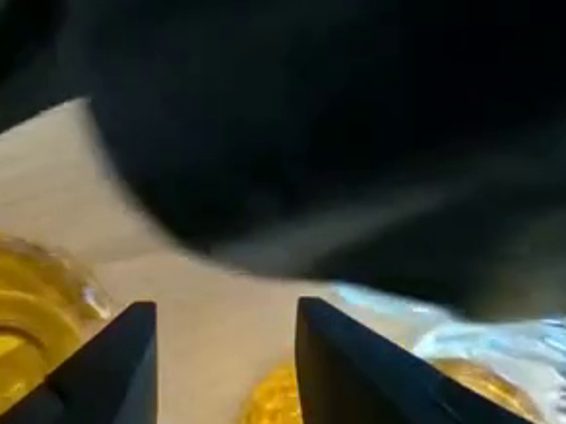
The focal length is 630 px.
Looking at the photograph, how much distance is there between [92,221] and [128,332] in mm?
129

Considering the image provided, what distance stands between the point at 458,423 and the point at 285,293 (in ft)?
0.569

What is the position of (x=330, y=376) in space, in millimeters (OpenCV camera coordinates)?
(6, 22, 88)

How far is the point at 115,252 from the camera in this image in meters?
0.210

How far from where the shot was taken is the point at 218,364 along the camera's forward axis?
0.735ft

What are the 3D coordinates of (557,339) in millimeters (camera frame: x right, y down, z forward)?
(82, 39, 210)

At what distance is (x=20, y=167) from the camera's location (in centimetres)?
19.8

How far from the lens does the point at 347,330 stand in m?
0.094

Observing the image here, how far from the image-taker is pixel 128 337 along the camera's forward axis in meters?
0.085

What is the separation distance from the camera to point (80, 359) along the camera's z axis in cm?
7.7

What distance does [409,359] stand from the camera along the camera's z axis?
0.278ft

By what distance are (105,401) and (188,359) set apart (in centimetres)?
15.7

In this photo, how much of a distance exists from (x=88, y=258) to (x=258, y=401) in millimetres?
77

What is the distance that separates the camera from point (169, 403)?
214 millimetres

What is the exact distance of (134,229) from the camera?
0.214m

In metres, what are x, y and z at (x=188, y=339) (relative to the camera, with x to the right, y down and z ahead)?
(-0.033, 0.045, 0.220)
